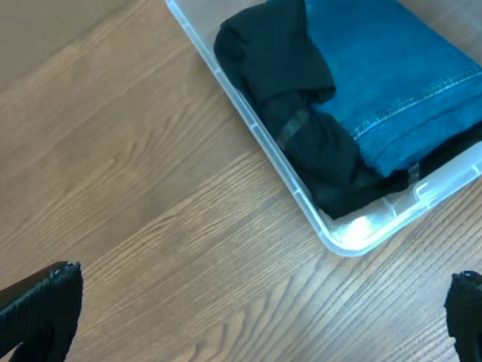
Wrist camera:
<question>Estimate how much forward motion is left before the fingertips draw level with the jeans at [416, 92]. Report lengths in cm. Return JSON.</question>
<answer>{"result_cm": 30.5}</answer>
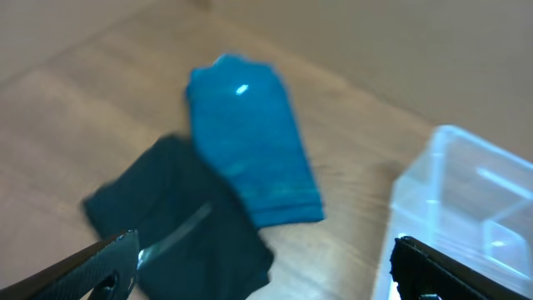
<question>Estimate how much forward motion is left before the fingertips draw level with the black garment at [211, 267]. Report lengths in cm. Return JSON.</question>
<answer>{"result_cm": 14.7}</answer>
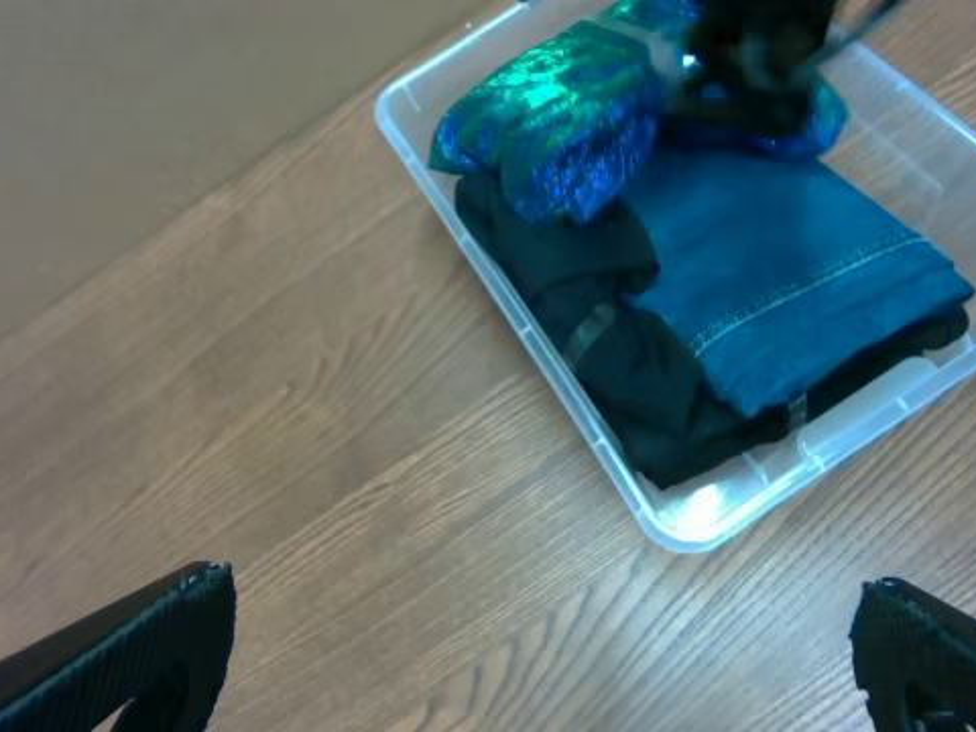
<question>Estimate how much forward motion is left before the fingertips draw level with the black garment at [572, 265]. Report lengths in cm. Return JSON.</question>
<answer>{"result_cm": 31.5}</answer>
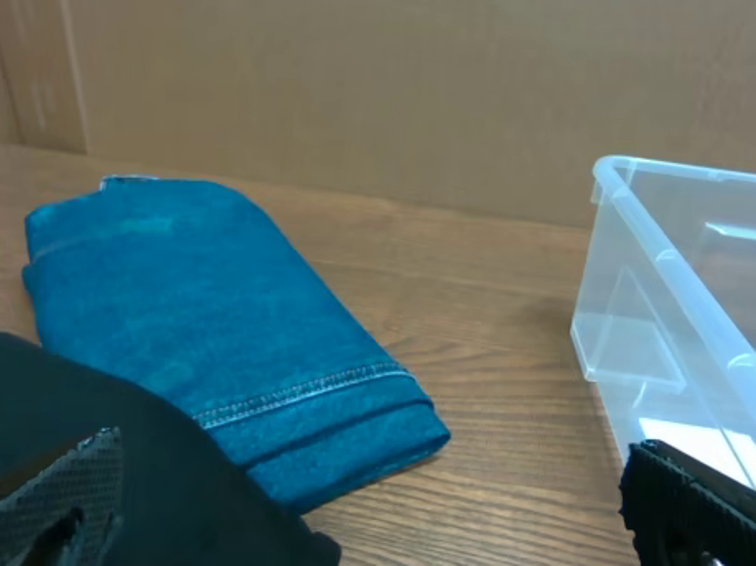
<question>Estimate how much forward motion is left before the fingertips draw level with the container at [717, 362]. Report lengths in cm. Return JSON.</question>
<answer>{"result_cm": 9.7}</answer>
